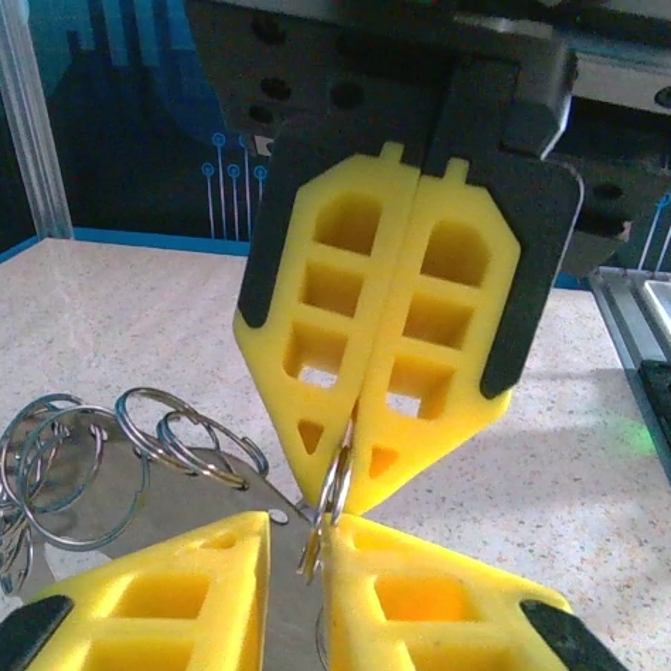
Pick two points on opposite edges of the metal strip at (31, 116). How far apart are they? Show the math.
Physical size: about 5.2 cm
Edge pixels: (9, 122), (48, 113)
Size in the image = sqrt((48 - 9)^2 + (122 - 113)^2) = 40 px
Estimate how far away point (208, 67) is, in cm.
11.3
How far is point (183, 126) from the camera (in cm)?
70.7
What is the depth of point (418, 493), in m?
0.358
